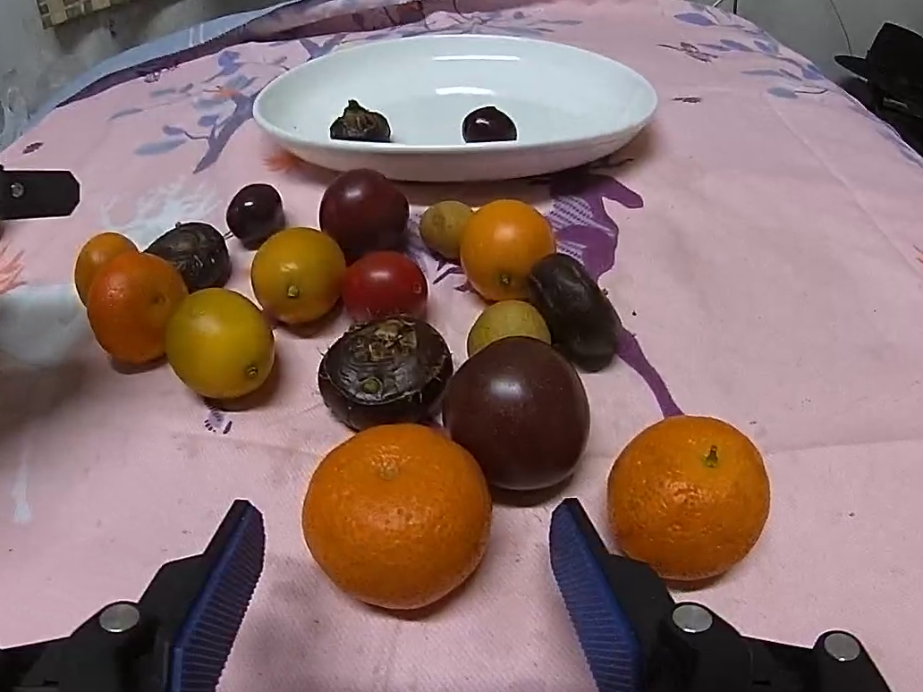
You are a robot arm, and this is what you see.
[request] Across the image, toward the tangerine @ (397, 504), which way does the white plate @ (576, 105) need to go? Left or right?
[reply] left
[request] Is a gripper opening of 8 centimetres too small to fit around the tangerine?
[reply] no
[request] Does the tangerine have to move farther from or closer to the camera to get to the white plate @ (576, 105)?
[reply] farther
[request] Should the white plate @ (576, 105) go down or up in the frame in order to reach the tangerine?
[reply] down
